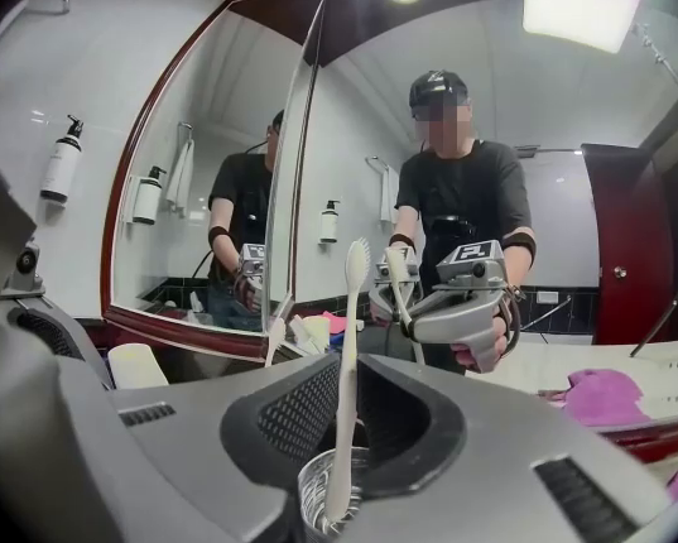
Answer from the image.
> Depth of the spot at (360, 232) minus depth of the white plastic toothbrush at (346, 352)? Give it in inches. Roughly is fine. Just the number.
33
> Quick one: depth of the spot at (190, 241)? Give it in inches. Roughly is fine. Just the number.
48
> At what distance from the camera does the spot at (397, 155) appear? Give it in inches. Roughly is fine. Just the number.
51
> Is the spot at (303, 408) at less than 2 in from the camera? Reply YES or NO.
NO.
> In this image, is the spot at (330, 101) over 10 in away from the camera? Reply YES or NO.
YES.
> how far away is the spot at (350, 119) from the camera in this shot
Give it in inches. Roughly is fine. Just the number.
34
